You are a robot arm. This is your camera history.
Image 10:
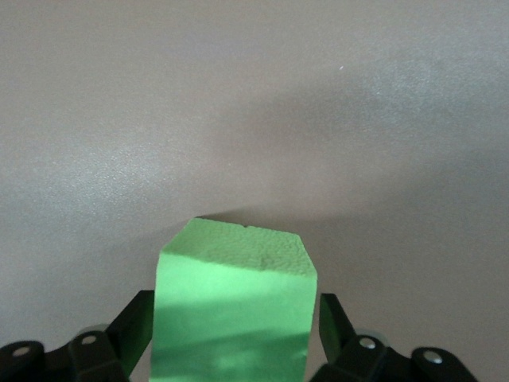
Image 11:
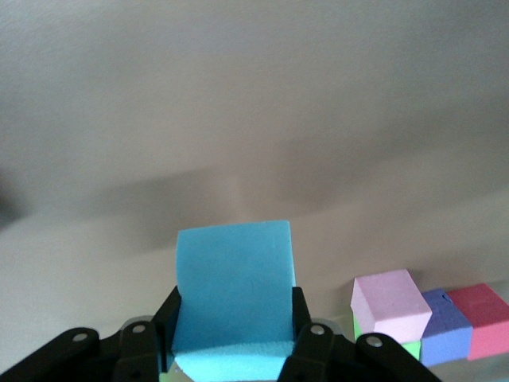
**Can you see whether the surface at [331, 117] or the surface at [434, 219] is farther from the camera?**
surface at [434, 219]

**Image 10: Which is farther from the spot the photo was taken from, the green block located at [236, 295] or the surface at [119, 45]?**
surface at [119, 45]

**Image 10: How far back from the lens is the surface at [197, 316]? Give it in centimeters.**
11.5

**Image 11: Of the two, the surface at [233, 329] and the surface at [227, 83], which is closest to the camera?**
surface at [233, 329]

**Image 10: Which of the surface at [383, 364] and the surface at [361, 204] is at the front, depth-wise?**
surface at [383, 364]

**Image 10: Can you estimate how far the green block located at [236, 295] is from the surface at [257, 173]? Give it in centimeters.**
7.3

